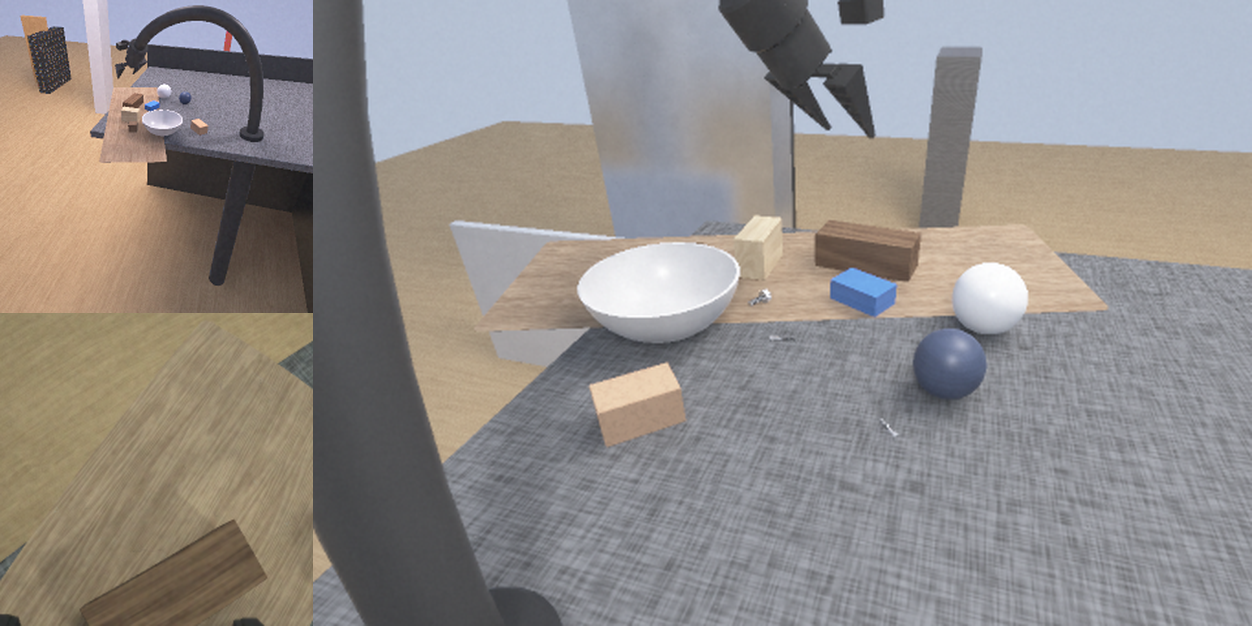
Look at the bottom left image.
Is it pixel <195, 523> or pixel <124, 397> that's farther from the camera?
[A] pixel <195, 523>
[B] pixel <124, 397>
[B]
So how much further back is pixel <204, 313> than pixel <312, 505>, then?
[A] 0.59 meters
[B] 1.25 meters
[C] 5.60 meters
[D] 2.65 meters
[B]
So how far away from us is pixel <105, 399> in this picture?
[A] 4.49 meters
[B] 1.33 meters
[C] 0.72 meters
[D] 2.44 meters
[B]
Distance from pixel <105, 399> to pixel <195, 523>?
[A] 0.62 meters
[B] 1.14 meters
[B]
Check whether the distance from the camera to pixel <175, 327> is below 0.9 meters.
[A] No
[B] Yes
[A]
Report the point-to-point distance between pixel <3, 548> and pixel <175, 327>.
[A] 8.69 meters
[B] 4.45 meters
[C] 2.28 meters
[D] 1.17 meters
[D]
